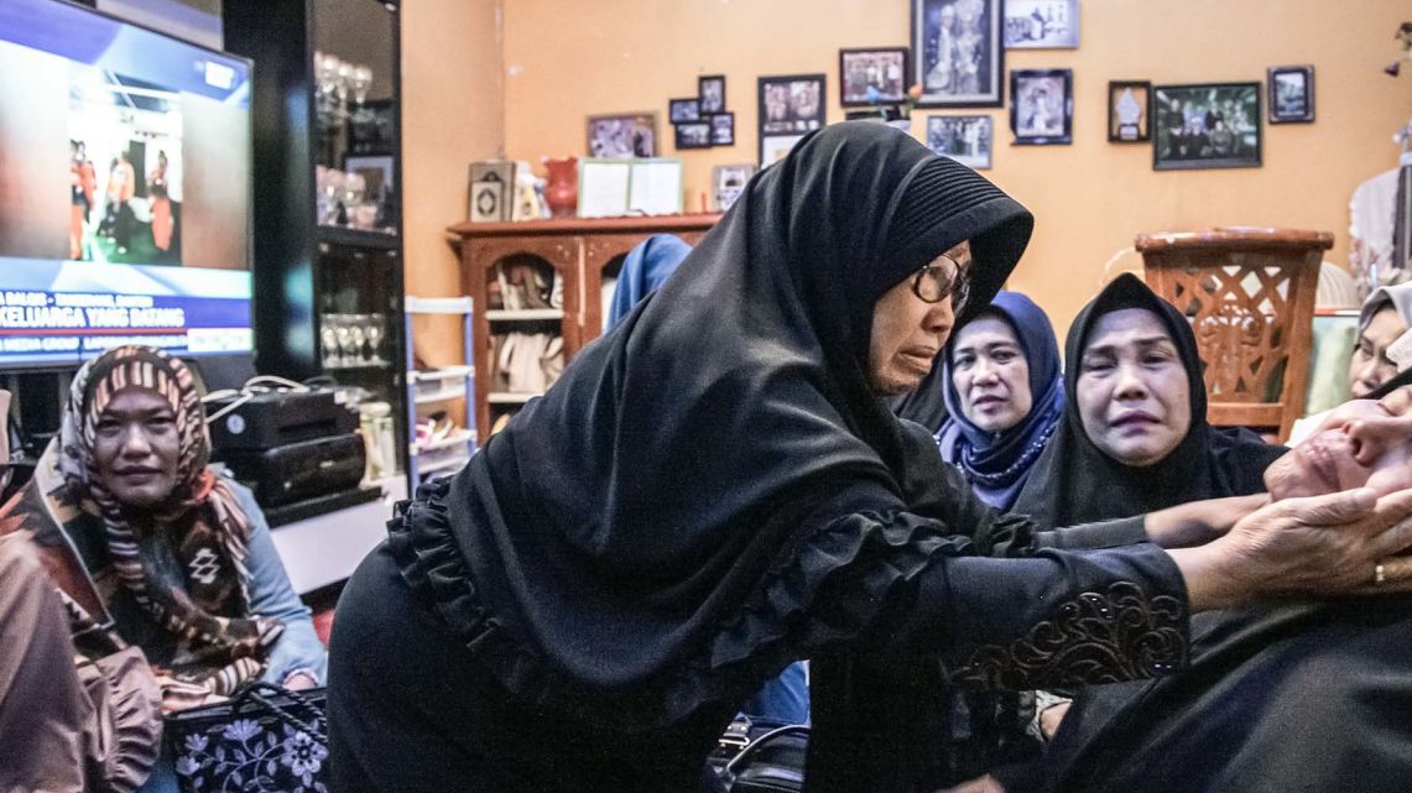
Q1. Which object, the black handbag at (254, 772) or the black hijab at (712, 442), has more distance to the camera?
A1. the black handbag

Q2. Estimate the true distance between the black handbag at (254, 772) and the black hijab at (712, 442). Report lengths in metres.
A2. 1.08 m

